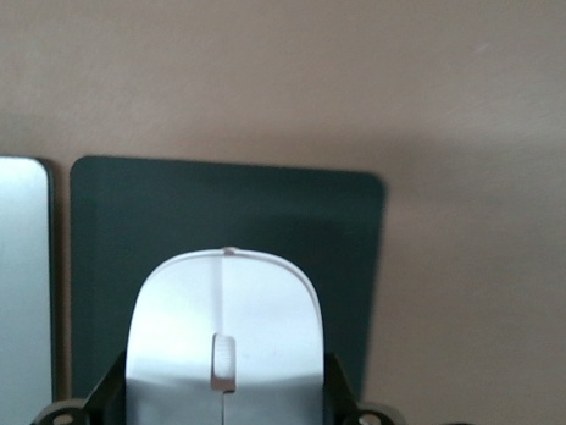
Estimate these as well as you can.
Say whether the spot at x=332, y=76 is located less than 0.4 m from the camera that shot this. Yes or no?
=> Yes.
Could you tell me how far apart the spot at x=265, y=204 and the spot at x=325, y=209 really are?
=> 0.032 m.
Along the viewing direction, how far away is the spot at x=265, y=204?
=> 0.250 m.
